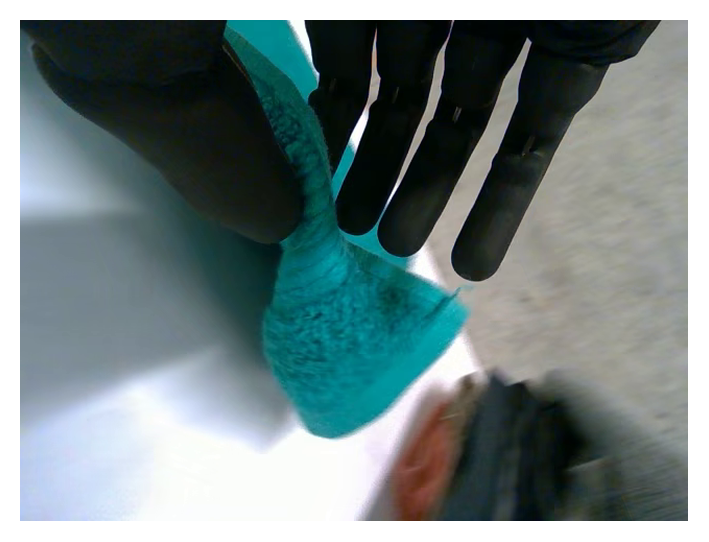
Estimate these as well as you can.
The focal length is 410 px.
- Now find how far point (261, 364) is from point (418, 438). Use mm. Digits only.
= 186
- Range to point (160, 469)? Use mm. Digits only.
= 160
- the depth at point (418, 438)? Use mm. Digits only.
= 351
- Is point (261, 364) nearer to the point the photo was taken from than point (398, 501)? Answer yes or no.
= Yes.
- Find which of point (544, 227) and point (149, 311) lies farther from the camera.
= point (544, 227)
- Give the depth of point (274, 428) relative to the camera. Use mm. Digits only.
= 220
